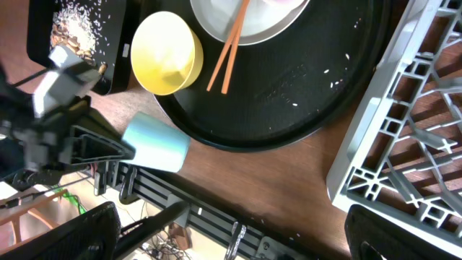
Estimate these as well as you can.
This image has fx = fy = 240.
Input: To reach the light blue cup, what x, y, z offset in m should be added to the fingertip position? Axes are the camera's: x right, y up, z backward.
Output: (-0.100, 0.015, -0.246)
